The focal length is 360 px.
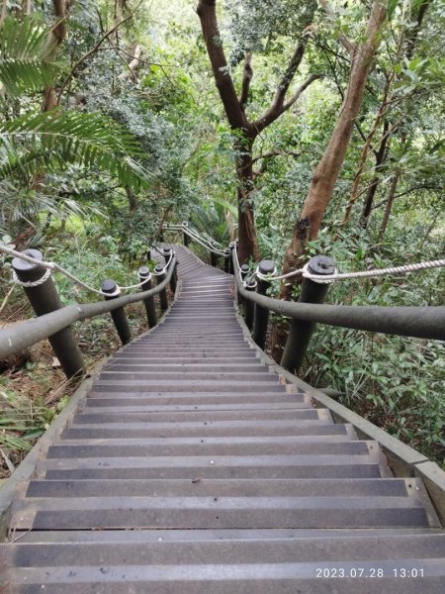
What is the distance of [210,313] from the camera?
7.66 m

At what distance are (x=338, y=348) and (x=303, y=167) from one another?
341cm

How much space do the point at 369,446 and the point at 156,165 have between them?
19.5 feet

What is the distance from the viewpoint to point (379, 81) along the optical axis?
379cm

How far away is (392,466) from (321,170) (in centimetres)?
282

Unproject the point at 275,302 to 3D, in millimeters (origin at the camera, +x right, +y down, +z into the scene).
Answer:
(413, 42, 2844)

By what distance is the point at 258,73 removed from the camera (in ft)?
27.3

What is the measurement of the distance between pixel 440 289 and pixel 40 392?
4.00 metres

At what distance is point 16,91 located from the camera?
10.7 ft

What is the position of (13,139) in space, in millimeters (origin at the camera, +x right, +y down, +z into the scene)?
(-1769, -1334, 3084)

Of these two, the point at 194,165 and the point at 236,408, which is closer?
the point at 236,408

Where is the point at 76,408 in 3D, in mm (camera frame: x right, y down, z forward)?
(-814, 621, 2035)

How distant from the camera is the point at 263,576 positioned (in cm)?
99

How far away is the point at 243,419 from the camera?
202cm

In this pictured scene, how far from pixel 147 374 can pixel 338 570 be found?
2042 mm

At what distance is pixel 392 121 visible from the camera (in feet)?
14.3

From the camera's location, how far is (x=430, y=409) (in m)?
2.75

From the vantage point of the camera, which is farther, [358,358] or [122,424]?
[358,358]

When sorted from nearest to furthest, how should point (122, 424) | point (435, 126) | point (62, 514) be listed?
point (62, 514) < point (122, 424) < point (435, 126)

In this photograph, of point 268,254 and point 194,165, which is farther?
point 194,165

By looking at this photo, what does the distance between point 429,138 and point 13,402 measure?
553 cm

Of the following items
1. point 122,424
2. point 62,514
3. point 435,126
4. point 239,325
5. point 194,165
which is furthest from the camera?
point 194,165

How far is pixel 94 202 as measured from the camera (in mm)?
6309
